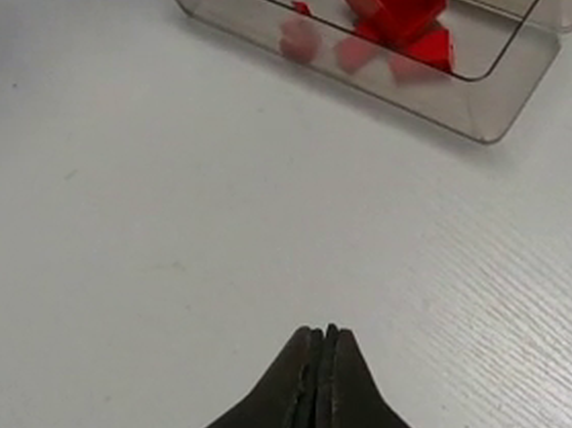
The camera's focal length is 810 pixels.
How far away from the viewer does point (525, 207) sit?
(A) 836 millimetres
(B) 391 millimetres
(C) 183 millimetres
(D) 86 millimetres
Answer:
B
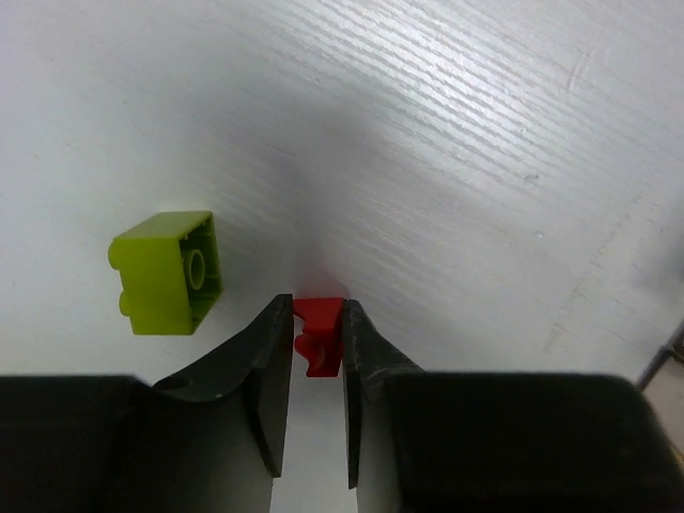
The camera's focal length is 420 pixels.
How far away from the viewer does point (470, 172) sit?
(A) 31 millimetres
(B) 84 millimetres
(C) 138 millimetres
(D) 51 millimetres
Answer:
C
